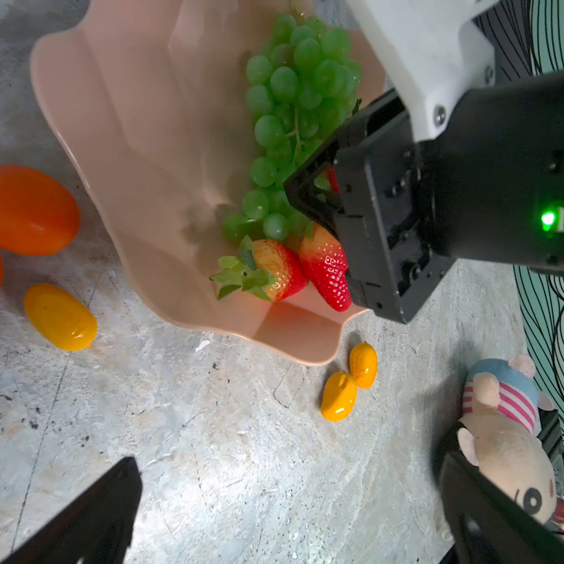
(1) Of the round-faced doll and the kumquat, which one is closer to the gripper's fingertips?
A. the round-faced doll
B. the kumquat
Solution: B
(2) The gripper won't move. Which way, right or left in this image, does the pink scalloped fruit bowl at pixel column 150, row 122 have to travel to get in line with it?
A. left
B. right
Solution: B
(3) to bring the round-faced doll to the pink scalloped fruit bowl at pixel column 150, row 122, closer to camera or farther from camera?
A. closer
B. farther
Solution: A
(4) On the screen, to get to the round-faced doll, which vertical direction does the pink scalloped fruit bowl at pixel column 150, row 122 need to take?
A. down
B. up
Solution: A
